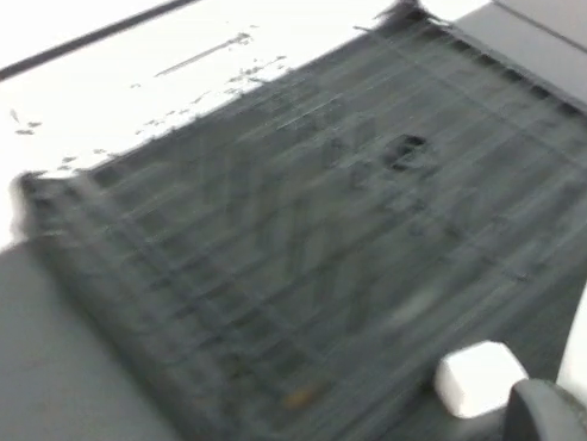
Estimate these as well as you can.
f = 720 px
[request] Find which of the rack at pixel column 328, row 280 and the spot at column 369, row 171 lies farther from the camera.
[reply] spot at column 369, row 171
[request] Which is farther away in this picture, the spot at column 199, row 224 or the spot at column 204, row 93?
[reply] spot at column 204, row 93
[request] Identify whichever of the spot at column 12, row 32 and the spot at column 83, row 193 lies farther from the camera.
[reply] spot at column 83, row 193
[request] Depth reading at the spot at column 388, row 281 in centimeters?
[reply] 52.2
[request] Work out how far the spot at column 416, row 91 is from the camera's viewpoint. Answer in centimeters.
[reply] 69.3
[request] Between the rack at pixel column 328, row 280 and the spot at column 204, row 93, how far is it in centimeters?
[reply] 21.9
